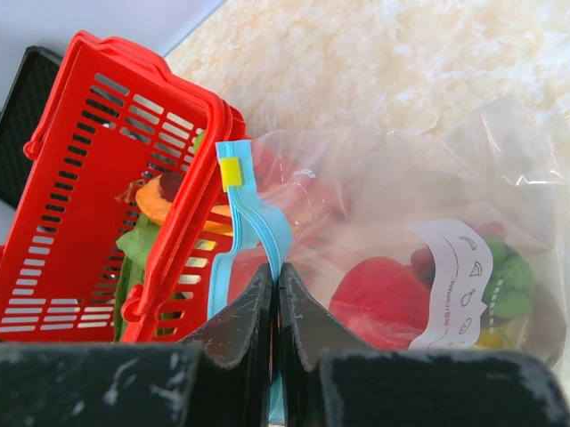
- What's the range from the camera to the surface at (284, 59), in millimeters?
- I'd estimate 559 millimetres.
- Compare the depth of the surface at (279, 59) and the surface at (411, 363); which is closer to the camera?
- The surface at (411, 363), by the look of it.
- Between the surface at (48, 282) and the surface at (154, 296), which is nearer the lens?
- The surface at (154, 296) is nearer.
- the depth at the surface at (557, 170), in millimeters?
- I'd say 324 millimetres.
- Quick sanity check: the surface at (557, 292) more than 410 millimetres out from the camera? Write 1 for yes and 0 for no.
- 0
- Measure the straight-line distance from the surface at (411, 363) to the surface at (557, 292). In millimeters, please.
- That's roughly 345 millimetres.
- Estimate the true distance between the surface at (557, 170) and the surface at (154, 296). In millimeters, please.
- roughly 340 millimetres
